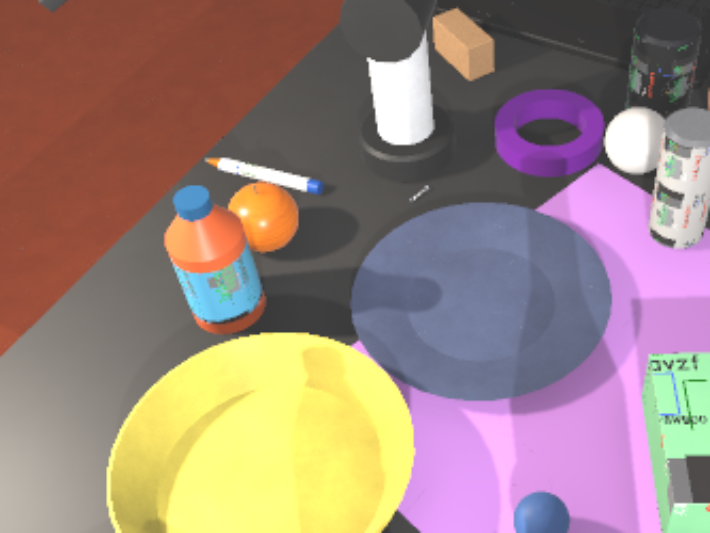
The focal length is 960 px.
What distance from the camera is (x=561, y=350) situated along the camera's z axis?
0.824 metres

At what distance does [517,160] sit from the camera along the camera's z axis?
99.7 cm

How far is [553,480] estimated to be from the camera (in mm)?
753

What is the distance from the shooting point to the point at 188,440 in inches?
32.36

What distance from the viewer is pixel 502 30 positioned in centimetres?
116.4

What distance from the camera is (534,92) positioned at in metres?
1.050

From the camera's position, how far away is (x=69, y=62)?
2.631 meters

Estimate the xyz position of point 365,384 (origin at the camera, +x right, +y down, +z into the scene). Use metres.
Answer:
(0.009, 0.100, 0.808)

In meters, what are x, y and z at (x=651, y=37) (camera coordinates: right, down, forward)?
(0.291, -0.225, 0.932)

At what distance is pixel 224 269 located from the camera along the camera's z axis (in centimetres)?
84.5

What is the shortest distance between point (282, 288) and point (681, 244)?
384mm

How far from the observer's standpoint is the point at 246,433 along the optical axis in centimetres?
81.8

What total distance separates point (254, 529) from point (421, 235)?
33.2cm

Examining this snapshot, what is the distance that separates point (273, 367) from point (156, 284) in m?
0.180

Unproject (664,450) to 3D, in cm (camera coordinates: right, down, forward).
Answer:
(23.0, 13.7, 69.2)
